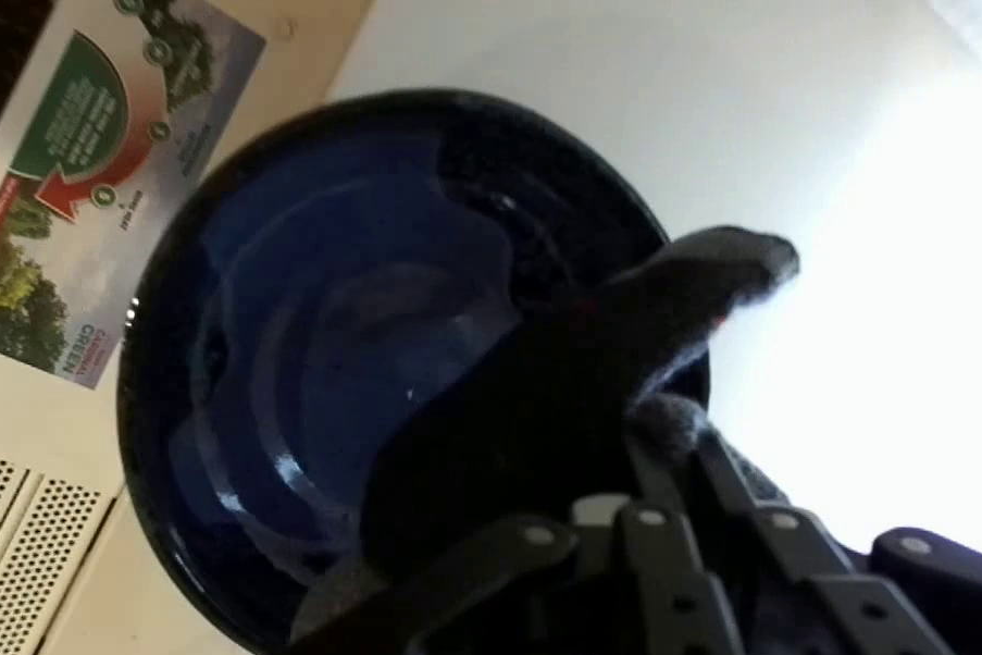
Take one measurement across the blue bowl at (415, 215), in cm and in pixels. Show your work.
Real span ~ 16.0 cm
Edge pixels: (141, 522), (530, 111)
Span in the image = sqrt((530 - 141)**2 + (522 - 111)**2) = 566 px
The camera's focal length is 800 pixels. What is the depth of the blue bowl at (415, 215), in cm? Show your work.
Depth = focal length * real span / span in the image = 800 * 16.0 / 566 = 22.6 cm
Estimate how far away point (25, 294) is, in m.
0.390
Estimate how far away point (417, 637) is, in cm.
9.6
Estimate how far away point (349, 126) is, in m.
0.223
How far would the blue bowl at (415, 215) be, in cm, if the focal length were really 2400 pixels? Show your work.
Depth = focal length * real span / span in the image = 2400 * 16.0 / 566 = 67.8 cm
